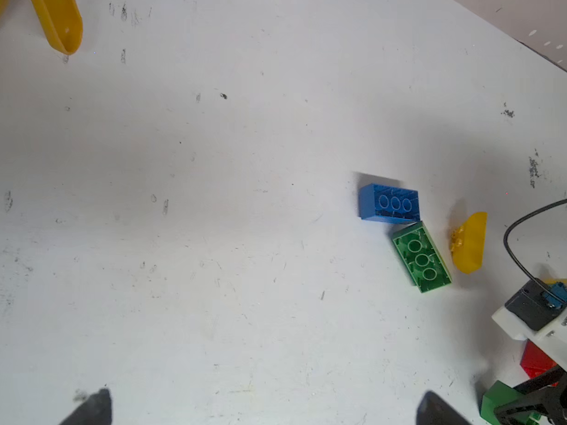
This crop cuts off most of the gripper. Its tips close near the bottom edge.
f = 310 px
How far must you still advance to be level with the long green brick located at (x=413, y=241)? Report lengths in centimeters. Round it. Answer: 22cm.
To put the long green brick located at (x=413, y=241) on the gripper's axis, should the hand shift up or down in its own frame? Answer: Down.
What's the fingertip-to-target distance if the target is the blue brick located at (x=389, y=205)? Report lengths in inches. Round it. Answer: 10in.
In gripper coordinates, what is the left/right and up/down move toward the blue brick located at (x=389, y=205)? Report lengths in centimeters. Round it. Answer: Right: 13cm; down: 3cm.
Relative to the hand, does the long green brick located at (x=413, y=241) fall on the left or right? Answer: Right.
